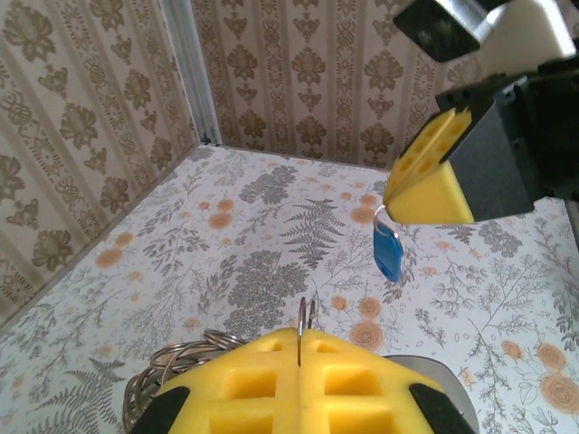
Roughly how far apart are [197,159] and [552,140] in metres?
0.671

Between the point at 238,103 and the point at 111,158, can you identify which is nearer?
the point at 111,158

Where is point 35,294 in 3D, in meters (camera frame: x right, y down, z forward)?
(-0.389, 0.116, 0.528)

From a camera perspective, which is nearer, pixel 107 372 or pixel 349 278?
pixel 107 372

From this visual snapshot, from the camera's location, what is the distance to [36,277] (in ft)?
1.727

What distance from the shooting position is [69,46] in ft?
1.670

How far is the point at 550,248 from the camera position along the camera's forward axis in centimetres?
50.0

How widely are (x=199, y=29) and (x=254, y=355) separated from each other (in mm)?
763

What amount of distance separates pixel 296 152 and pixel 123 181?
14.55 inches

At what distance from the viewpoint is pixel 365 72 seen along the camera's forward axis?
63.7cm

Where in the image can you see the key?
[389,251]

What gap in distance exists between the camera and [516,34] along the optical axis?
17.3 centimetres

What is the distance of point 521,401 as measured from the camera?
35.6 cm

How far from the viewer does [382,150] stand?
728 mm

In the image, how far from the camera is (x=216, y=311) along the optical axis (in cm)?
46.3

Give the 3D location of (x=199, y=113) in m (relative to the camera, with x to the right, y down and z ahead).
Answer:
(-0.213, -0.238, 0.805)

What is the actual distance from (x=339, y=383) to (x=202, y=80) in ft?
2.589

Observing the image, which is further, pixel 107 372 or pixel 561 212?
pixel 561 212
